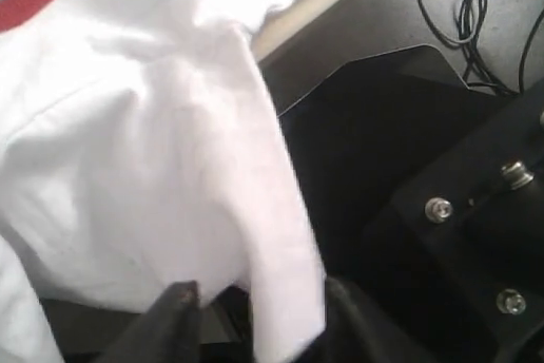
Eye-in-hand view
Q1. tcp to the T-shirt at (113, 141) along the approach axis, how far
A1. 0.092 metres

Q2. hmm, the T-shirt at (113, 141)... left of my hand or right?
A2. Left

